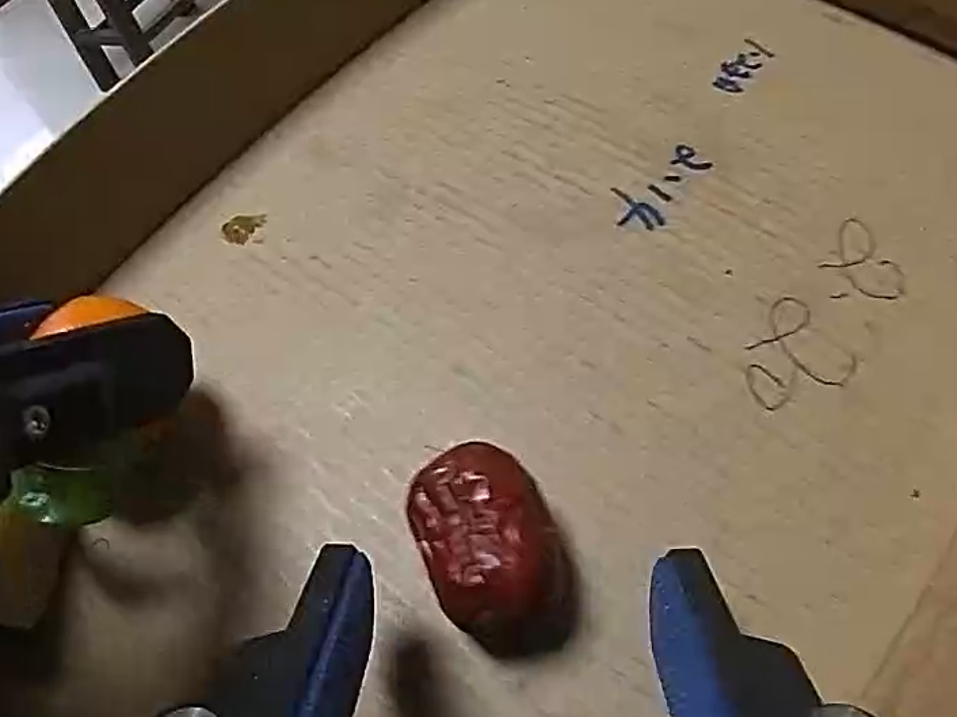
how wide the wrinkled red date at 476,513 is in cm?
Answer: approximately 2.0 cm
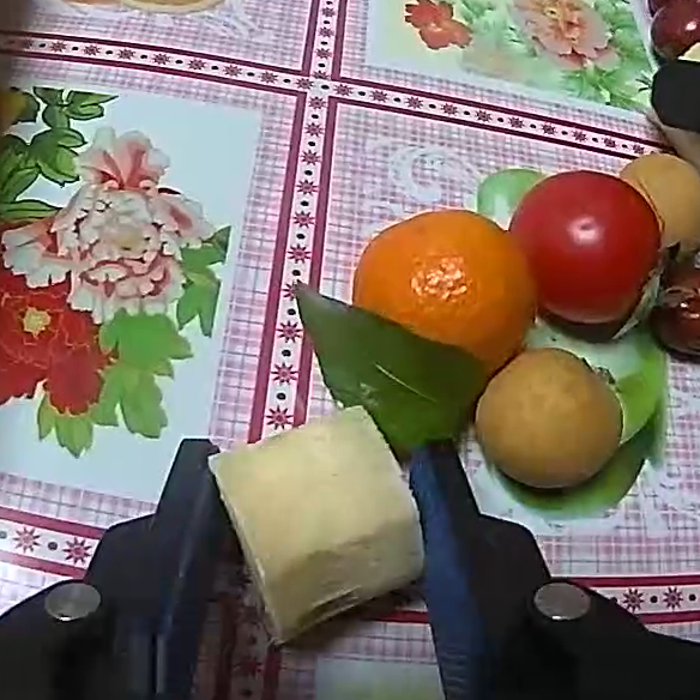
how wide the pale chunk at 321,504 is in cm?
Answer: approximately 2.6 cm
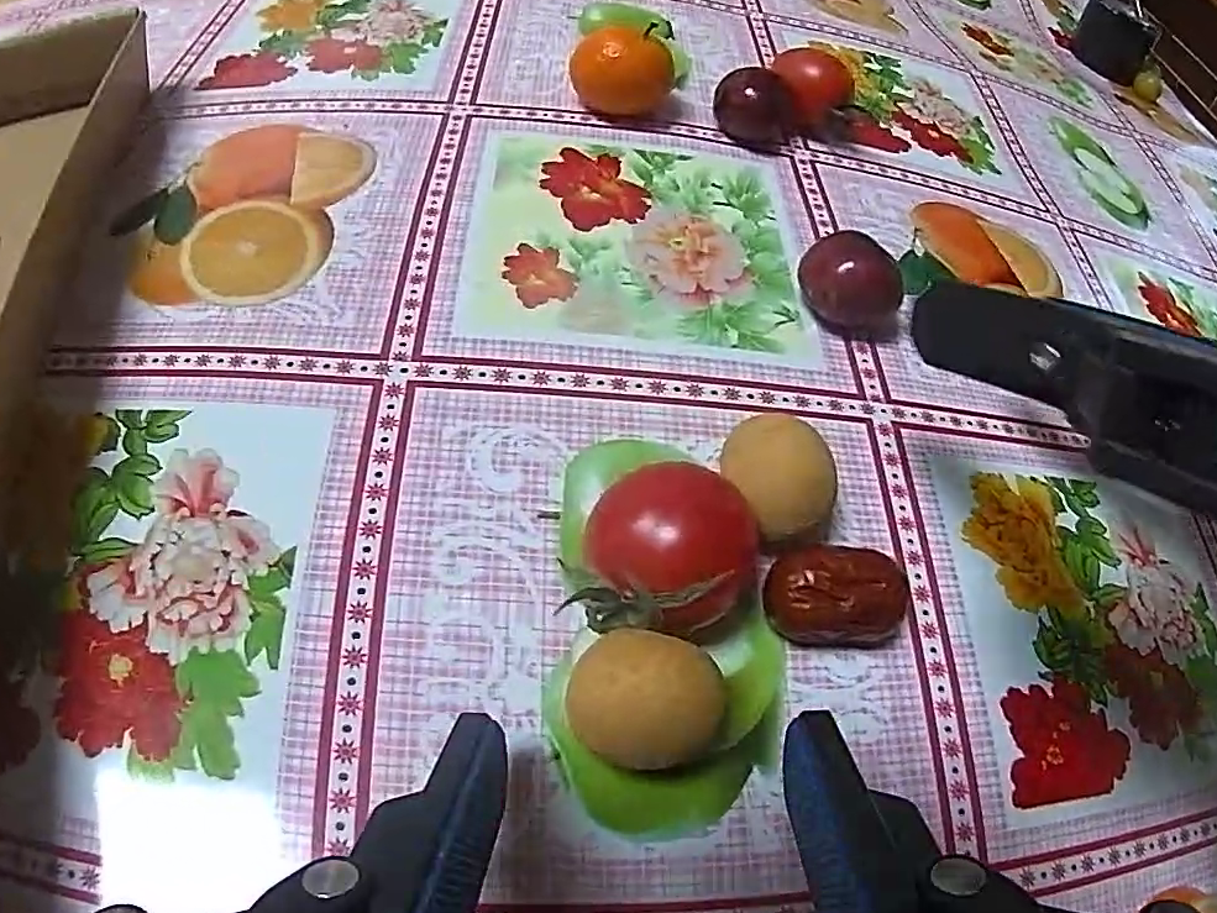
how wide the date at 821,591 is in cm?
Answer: approximately 2.0 cm
